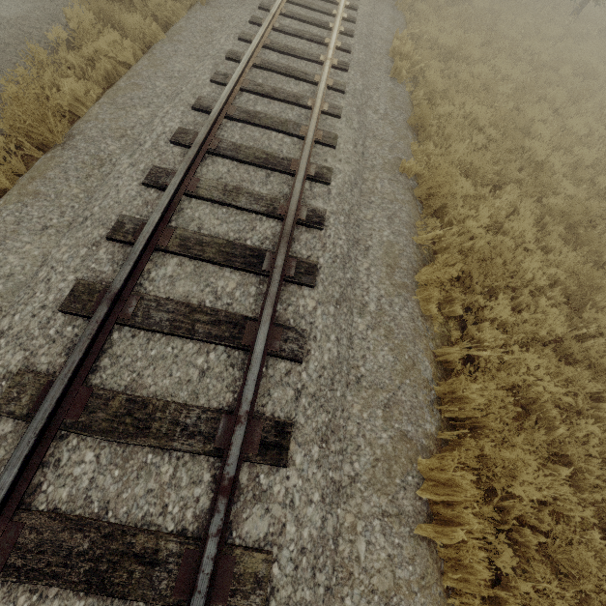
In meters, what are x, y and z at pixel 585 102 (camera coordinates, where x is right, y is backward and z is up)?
(8.81, -9.73, 6.24)

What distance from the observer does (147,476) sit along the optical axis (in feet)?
8.36

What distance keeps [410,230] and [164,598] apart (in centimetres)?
508

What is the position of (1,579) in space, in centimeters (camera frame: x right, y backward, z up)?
(-203, -207, -187)

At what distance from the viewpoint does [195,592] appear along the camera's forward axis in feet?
6.85

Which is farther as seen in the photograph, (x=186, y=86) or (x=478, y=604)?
(x=186, y=86)

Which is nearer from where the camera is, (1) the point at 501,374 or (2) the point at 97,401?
(2) the point at 97,401

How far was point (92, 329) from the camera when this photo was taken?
2.84m

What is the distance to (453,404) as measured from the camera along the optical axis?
12.6 ft

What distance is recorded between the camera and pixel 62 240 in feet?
11.9

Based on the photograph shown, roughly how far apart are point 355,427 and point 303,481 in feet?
2.55

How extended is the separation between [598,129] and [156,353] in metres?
12.5

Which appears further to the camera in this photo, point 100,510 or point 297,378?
point 297,378

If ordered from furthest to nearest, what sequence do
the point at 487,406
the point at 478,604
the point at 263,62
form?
the point at 263,62, the point at 487,406, the point at 478,604

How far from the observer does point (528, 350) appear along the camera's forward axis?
4.88 meters

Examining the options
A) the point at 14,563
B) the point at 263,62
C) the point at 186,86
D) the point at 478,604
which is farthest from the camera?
the point at 263,62

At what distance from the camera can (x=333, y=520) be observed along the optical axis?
275cm

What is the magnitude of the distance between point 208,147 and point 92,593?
16.6 ft

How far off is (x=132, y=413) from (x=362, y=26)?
10.9m

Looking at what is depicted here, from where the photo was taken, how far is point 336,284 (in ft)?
13.0

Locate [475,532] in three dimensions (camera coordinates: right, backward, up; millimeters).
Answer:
(1593, -2862, -2124)

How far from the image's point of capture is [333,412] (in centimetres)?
319

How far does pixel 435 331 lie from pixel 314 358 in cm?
207
